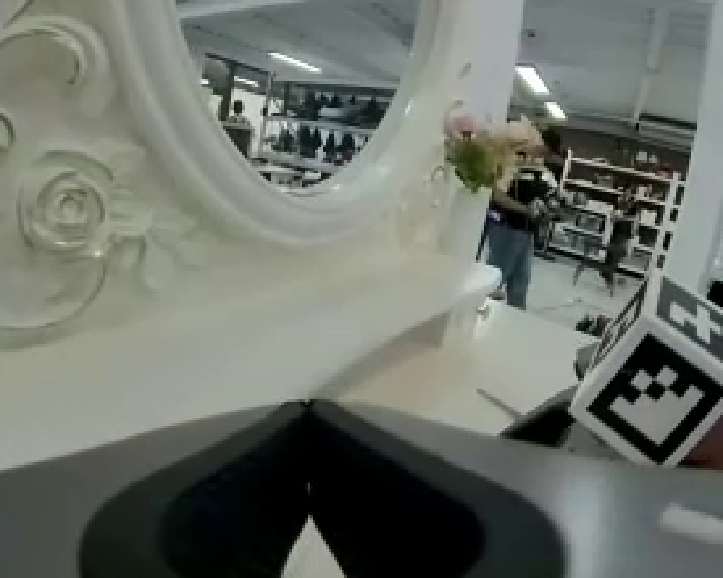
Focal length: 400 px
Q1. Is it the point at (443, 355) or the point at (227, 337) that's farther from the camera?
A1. point at (443, 355)

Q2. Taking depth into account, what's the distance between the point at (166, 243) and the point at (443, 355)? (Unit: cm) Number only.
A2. 39.3

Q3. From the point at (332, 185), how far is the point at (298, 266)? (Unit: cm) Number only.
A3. 11.5

